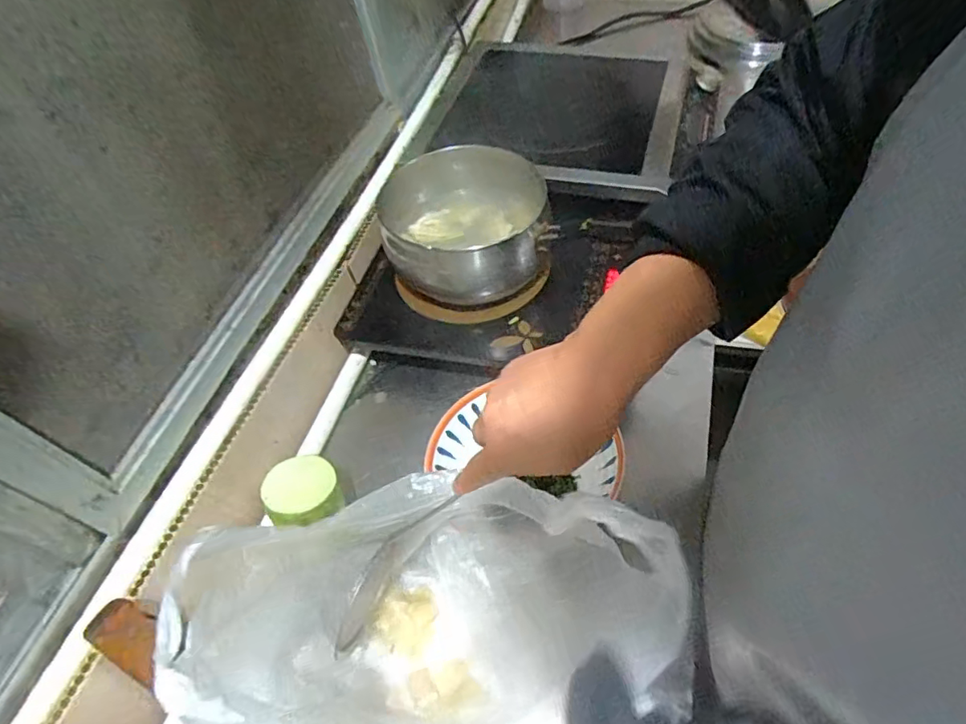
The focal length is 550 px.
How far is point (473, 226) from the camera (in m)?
0.609
